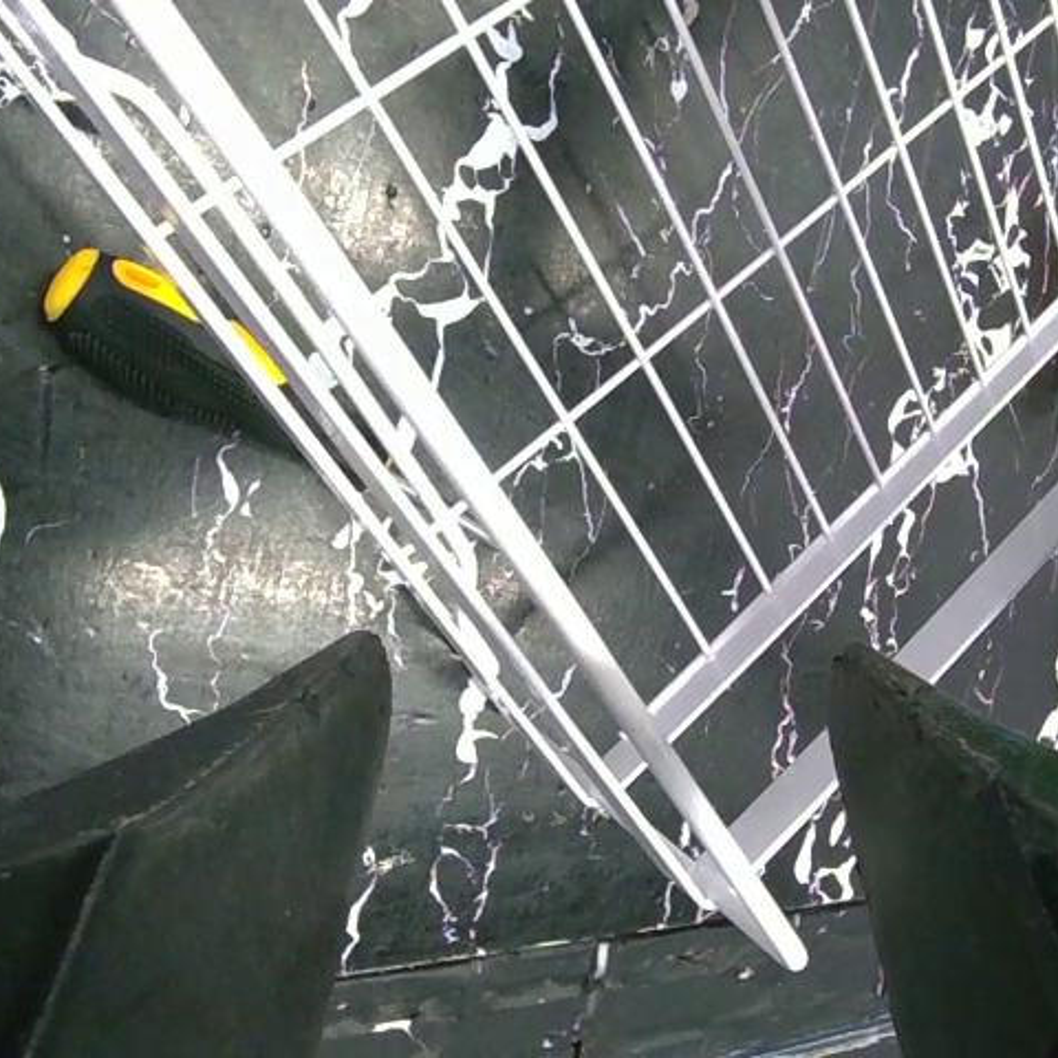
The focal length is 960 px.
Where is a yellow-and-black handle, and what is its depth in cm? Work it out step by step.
Location: (133, 336)
Edge pixels: (60, 269), (289, 456)
Span in the image = sqrt((289 - 60)^2 + (456 - 269)^2) = 296 px
Physical span ≈ 6.6 cm
Distance from the camera = focal length * physical span / span in the image = 960 * 6.6 / 296 = 21.4 cm
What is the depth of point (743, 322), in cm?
31.4
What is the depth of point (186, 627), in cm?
24.4
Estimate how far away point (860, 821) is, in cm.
12.7
